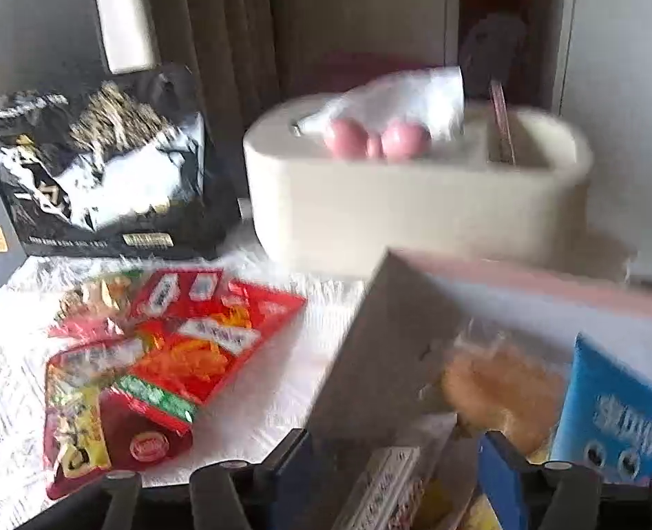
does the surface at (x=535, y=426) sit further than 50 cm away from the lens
no
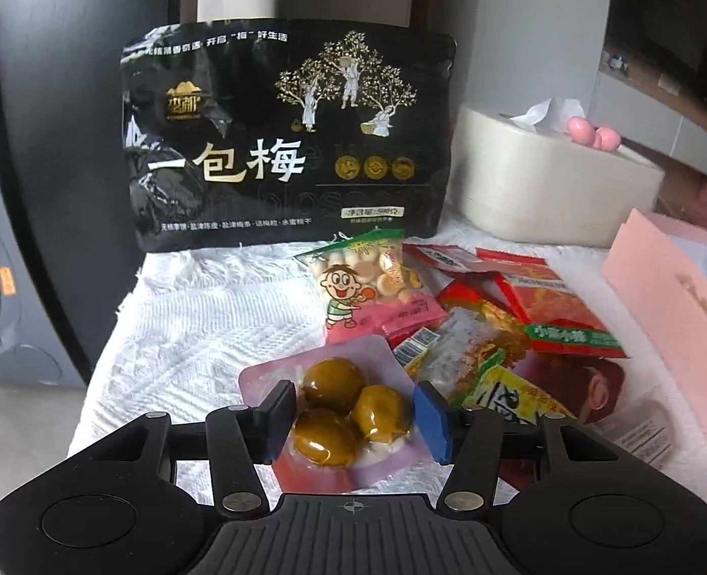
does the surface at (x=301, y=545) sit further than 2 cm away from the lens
yes
